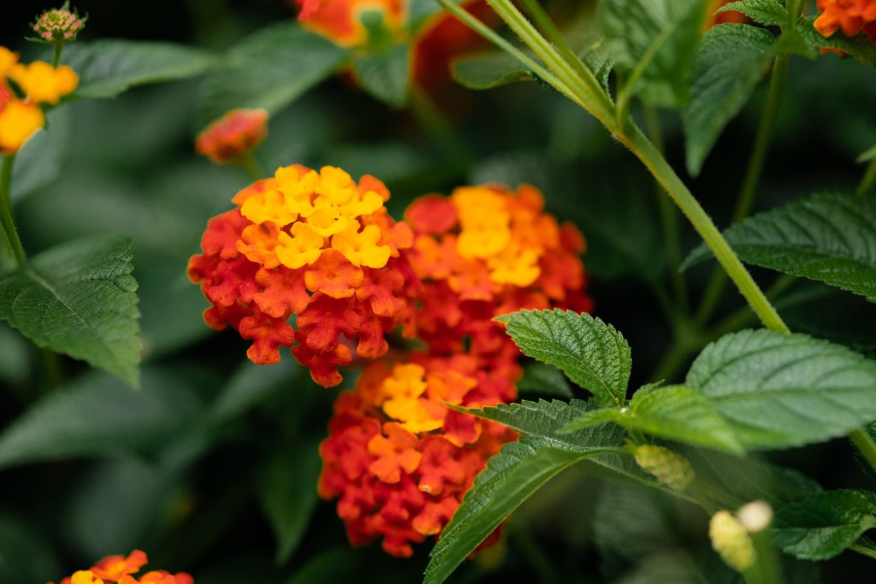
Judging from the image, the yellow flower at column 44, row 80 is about 12 mm long.
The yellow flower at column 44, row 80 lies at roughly 231 mm from the camera.
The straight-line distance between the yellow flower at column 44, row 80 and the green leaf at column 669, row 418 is 117 mm.
